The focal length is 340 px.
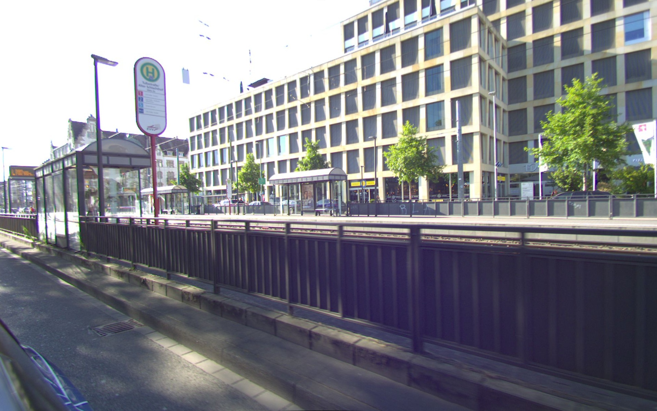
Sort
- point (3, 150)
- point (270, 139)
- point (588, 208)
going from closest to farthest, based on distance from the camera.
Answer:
point (588, 208), point (3, 150), point (270, 139)

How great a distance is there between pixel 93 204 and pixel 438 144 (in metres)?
33.2

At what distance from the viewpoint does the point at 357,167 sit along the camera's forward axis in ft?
143

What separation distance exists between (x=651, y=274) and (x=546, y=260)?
115 centimetres

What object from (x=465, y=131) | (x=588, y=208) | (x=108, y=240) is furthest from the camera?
(x=465, y=131)

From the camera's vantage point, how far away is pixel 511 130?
135 feet

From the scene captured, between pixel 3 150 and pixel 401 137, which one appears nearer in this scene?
pixel 3 150

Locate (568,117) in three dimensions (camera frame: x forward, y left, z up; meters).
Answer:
(23.69, -16.98, 5.87)

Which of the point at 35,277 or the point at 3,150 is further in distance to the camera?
the point at 3,150

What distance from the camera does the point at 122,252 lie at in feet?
21.8

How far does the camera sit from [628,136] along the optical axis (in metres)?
21.6

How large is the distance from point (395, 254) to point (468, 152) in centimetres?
3162

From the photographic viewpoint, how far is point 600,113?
71.7ft

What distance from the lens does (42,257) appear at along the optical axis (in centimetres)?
995

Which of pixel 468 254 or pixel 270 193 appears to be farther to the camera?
pixel 270 193

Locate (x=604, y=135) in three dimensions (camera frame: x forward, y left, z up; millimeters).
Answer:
(21383, -17583, 4186)

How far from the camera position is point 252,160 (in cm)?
4737

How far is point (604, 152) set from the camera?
21539mm

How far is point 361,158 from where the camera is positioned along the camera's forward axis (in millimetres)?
42667

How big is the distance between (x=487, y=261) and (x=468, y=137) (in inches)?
1269

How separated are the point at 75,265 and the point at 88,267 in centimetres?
72

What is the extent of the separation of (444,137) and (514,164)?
12.0 m

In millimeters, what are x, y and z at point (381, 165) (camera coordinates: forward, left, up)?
(40785, -6932, 4500)
